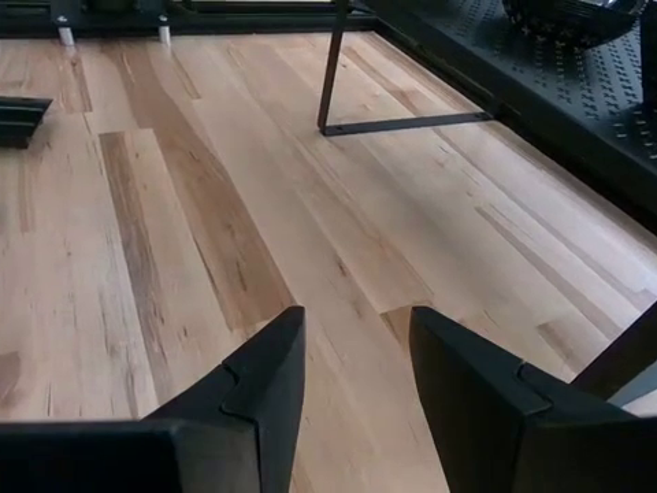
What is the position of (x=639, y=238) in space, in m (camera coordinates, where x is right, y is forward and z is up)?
(0.261, 0.371, 0.006)

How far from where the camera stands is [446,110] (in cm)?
50.6

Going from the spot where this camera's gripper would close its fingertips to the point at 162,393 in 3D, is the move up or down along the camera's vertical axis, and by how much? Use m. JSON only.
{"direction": "down", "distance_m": 0.052}

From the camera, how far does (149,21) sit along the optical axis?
0.52m

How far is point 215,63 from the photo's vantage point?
512 mm

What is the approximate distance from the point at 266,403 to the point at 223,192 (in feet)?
0.95

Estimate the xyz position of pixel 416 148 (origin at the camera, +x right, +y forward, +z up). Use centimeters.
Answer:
(8.5, 43.0, 9.4)

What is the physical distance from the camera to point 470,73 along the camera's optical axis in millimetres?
237

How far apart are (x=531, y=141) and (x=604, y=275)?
19.4 cm

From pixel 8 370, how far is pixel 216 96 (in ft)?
1.06

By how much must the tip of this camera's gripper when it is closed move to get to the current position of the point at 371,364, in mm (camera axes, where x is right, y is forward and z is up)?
(14, 134, -45)

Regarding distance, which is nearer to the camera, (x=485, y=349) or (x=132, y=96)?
(x=485, y=349)

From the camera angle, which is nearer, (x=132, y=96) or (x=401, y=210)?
(x=401, y=210)

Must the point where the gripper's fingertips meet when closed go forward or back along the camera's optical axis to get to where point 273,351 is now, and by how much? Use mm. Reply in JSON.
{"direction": "back", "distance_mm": 30}

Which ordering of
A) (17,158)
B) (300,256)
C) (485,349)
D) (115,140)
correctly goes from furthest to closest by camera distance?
(115,140) > (17,158) > (300,256) > (485,349)

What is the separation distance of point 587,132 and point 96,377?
0.816ft

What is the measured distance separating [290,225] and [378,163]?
12.3cm

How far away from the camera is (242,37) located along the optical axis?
584 mm

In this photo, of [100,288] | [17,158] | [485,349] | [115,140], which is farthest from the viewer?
[115,140]

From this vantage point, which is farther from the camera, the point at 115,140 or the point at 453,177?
the point at 453,177

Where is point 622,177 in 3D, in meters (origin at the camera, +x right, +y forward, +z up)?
(0.114, 0.172, 0.027)

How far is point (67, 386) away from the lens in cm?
21.0

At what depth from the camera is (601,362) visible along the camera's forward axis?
7.79 inches

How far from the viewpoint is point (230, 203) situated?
0.33 m

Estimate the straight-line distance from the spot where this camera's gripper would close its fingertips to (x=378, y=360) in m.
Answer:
0.14

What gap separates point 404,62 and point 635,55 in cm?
36.0

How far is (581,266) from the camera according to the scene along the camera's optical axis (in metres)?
0.33
